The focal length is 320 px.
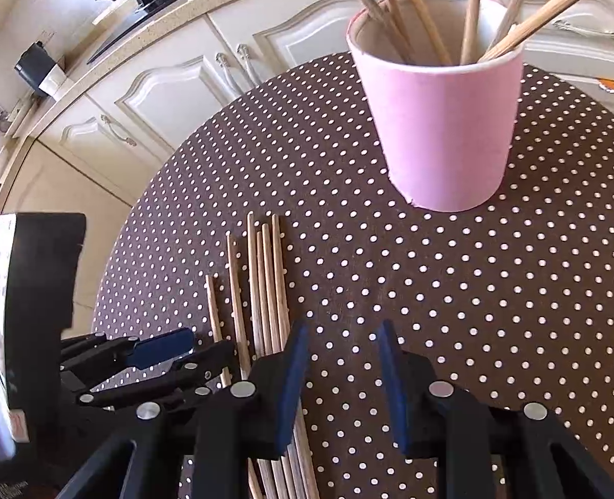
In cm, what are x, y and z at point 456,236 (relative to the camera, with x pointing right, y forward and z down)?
(9.0, 17.5, -0.8)

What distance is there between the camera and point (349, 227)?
8.10 inches

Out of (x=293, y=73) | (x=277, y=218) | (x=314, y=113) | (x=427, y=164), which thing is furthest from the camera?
(x=293, y=73)

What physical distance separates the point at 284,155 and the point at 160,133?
623 millimetres

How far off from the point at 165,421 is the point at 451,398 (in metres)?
0.076

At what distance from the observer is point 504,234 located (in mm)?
163

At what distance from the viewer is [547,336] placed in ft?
0.436

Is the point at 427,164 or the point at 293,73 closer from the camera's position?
the point at 427,164

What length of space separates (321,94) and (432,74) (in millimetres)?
194

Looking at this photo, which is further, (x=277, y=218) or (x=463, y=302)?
(x=277, y=218)

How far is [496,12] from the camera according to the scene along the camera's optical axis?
9.7 centimetres

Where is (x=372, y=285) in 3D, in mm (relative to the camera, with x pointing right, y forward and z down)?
(39, 186, 22)

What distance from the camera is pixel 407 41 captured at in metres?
0.128

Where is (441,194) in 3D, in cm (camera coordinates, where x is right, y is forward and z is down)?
(7.6, 16.8, -3.2)

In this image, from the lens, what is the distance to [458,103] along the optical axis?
102mm

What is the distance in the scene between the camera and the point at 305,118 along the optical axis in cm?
26.0

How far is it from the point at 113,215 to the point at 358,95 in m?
1.173

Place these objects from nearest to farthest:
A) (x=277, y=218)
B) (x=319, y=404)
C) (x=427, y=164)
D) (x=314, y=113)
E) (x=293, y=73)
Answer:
1. (x=427, y=164)
2. (x=319, y=404)
3. (x=277, y=218)
4. (x=314, y=113)
5. (x=293, y=73)

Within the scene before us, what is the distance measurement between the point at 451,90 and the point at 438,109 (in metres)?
0.012

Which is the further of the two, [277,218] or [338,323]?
[277,218]

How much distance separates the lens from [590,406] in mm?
106

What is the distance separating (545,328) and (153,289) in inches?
11.65

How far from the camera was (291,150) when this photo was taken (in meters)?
0.251
